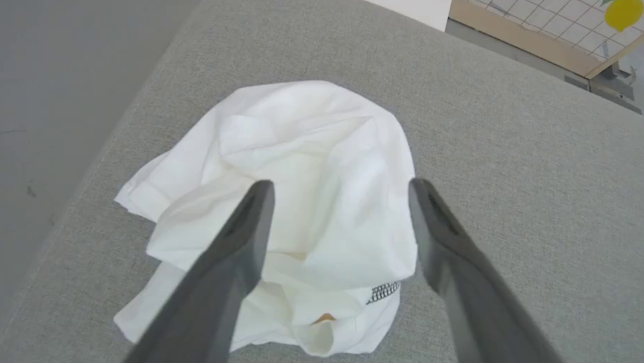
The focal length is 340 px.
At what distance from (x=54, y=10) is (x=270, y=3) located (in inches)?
26.72

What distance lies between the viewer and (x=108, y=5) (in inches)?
29.23

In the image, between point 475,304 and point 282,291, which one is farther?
point 282,291

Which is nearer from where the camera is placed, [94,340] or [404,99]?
[94,340]

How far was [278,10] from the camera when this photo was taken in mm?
347

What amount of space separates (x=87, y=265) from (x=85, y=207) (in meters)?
0.046

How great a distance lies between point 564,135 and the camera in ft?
1.127

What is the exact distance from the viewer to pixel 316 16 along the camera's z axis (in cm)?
34.8

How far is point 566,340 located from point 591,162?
17.8 centimetres

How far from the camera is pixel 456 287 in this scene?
0.073m

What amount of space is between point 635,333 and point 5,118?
98.9cm

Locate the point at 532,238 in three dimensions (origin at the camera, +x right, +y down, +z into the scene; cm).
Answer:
(18.2, 5.0, 29.2)

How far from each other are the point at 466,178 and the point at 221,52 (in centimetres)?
25.6

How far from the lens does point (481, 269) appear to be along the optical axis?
7.3 cm

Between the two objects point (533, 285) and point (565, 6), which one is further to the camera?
point (565, 6)

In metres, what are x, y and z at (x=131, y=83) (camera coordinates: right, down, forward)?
(-0.394, -0.204, 0.698)

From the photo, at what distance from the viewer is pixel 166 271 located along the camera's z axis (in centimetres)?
23.6

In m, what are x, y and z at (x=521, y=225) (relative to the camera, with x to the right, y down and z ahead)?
(0.175, 0.038, 0.294)

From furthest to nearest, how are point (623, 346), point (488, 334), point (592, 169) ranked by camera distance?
point (592, 169), point (623, 346), point (488, 334)

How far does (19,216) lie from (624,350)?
2.810ft

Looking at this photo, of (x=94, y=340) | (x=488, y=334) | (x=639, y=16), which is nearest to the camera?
(x=488, y=334)

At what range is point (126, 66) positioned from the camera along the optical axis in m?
0.710

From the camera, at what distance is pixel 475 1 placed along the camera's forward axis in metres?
0.803
